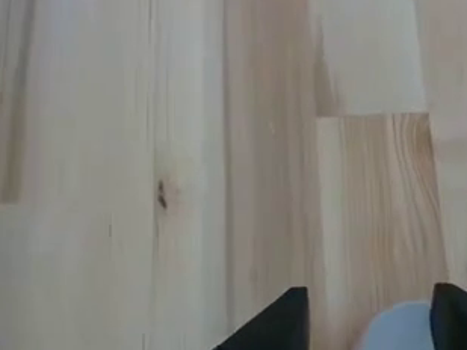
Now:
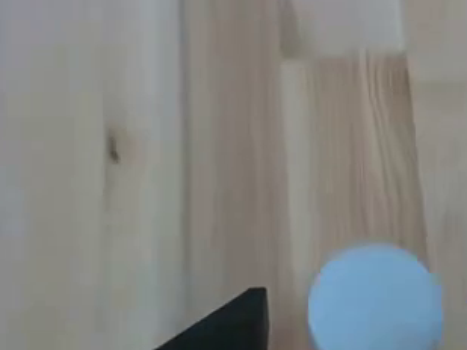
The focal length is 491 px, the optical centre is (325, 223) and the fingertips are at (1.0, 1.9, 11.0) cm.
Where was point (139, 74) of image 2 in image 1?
[186, 128]
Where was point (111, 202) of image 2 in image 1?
[159, 242]
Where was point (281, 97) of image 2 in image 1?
[316, 150]
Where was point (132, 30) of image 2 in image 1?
[179, 89]
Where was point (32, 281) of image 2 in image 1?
[85, 313]
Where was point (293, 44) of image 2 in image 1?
[327, 103]
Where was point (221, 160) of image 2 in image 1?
[261, 207]
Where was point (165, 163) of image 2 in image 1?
[209, 209]
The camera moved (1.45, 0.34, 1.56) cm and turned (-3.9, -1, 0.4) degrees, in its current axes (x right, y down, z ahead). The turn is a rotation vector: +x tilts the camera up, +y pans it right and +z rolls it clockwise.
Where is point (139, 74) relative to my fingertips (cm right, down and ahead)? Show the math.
In image 1: (186, 128)
Lens distortion: small
Without the rotation = (186, 128) rotated by (3.9, 1, -0.4) degrees = (192, 94)
Shift in x = 192 - 139 = 53 px
Pixels from centre = 192 - 325 = -133 px
Depth = (focal length × move right - pixels from centre × move ahead) / shift = (491 × 1.45 - (-133) × 1.56) / 53 = (711.95 - (-207.48)) / 53 = 919.43 / 53 = 17.3 cm
Right of the camera = (x - centre x) × depth / focal length = (139 - 325) × 17.3 / 491 = -6.6 cm
Down from the camera = (y - centre y) × depth / focal length = (74 - 223) × 17.3 / 491 = -5.2 cm
Offset = (right, down, depth) - fingertips = (-6.6, -5.2, 17.3) - (1.0, 1.9, 11.0) = (-7.6, -7.1, 6.3) cm
If I closed now, would that point be between the fingertips? no
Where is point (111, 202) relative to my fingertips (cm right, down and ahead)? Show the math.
In image 1: (159, 242)
Lens distortion: small
Without the rotation = (159, 242) rotated by (3.9, 1, -0.4) degrees = (169, 210)
Shift in x = 169 - 111 = 58 px
Pixels from centre = 169 - 325 = -156 px
Depth = (focal length × move right - pixels from centre × move ahead) / shift = (491 × 1.45 - (-156) × 1.56) / 58 = (711.95 - (-243.36)) / 58 = 955.31 / 58 = 16.5 cm
Right of the camera = (x - centre x) × depth / focal length = (111 - 325) × 16.5 / 491 = -7.2 cm
Down from the camera = (y - centre y) × depth / focal length = (202 - 223) × 16.5 / 491 = -0.7 cm
Offset = (right, down, depth) - fingertips = (-7.2, -0.7, 16.5) - (1.0, 1.9, 11.0) = (-8.2, -2.6, 5.5) cm
If I closed now, would that point be between the fingertips? no
